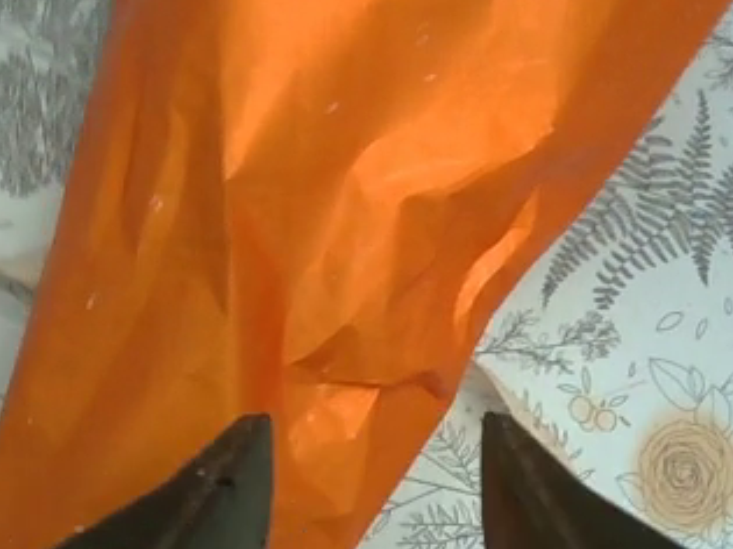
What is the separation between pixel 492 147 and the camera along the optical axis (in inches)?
9.87

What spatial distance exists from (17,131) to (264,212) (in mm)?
127

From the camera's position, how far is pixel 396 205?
0.797 feet

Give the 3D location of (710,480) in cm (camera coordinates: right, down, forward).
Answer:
(12.9, 7.7, 33.5)

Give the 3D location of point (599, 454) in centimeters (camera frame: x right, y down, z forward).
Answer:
(8.5, 6.6, 32.8)

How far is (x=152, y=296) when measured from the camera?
22.5 cm

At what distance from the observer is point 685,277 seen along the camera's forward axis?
34.7 centimetres

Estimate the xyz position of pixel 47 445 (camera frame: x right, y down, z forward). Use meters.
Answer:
(-0.081, 0.043, 0.231)

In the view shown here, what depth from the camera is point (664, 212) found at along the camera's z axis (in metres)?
0.349

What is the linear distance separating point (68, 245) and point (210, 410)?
0.061 metres

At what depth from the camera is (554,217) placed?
287 millimetres

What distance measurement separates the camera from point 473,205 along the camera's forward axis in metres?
0.255

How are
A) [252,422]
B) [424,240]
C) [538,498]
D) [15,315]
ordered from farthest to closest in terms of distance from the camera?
[15,315]
[424,240]
[252,422]
[538,498]

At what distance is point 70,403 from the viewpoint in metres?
0.230

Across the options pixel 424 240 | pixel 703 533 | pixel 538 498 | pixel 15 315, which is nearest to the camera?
pixel 538 498

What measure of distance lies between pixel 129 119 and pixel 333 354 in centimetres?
8.1

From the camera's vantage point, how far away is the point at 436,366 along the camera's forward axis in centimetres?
26.3

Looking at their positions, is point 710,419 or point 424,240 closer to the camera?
point 424,240

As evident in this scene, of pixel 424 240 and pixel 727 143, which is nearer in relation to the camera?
pixel 424 240

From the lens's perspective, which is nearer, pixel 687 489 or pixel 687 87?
pixel 687 489

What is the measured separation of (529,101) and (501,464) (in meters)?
0.150

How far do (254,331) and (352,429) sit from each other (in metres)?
0.043

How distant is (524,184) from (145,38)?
11.2 centimetres
